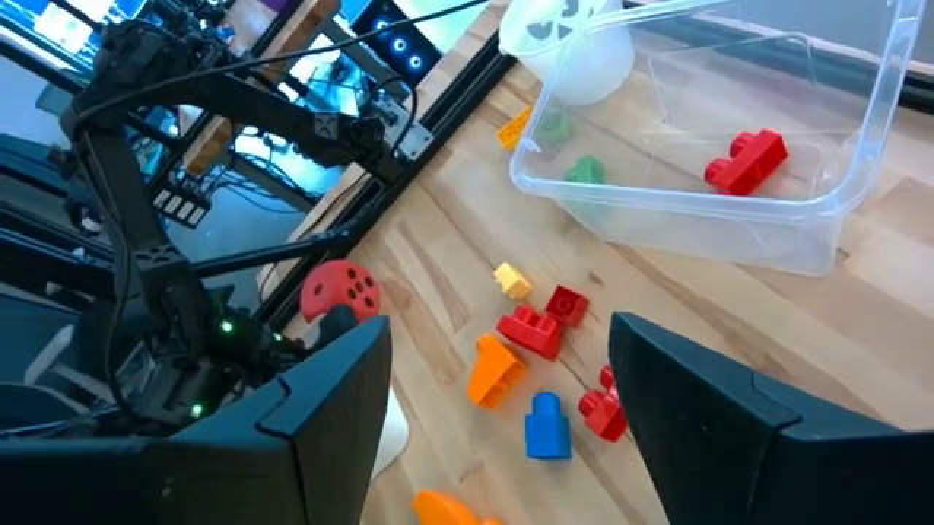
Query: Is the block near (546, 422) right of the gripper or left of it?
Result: right
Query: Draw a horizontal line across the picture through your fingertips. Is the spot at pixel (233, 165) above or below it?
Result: above
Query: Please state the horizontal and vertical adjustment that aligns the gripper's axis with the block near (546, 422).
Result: right: 6.4 centimetres, down: 23.4 centimetres
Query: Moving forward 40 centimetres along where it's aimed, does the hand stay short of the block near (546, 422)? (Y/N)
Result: N
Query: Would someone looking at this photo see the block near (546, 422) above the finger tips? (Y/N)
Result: N
